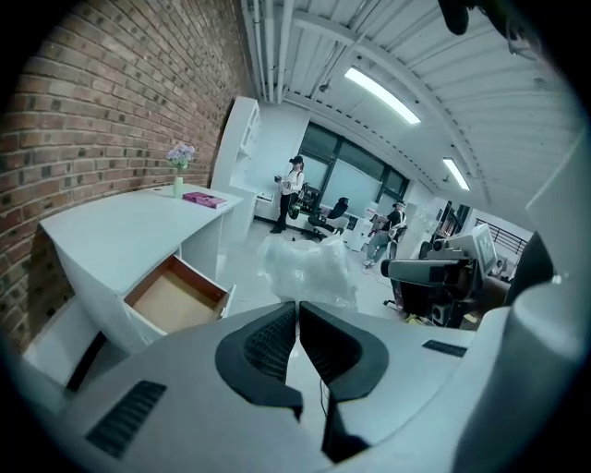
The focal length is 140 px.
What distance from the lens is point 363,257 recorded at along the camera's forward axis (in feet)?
10.733

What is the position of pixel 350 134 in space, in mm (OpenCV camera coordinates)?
(1364, -2472, 2857)

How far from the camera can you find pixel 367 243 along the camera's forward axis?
12.057 feet

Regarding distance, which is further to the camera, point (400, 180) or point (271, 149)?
point (400, 180)

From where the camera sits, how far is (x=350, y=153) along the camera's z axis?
10.885 ft

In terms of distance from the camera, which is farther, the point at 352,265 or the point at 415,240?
the point at 415,240

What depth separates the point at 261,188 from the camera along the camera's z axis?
10.037 ft

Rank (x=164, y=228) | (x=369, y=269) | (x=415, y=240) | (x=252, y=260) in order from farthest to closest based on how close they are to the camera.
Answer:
(x=415, y=240) → (x=369, y=269) → (x=252, y=260) → (x=164, y=228)

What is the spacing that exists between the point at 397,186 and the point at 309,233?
331.8 centimetres

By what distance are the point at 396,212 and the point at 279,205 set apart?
2.594 metres

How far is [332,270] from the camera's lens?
11.8 cm

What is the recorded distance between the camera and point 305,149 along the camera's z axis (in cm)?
314.4

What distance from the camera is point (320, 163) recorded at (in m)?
3.336

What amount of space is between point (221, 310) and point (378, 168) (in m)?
4.709

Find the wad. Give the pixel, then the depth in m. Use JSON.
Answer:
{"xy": [307, 270], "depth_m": 0.115}

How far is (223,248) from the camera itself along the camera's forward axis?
1.427 meters

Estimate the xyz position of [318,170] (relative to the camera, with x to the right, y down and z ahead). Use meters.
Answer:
(0.603, -1.674, 3.396)

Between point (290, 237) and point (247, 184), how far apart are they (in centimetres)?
155.1
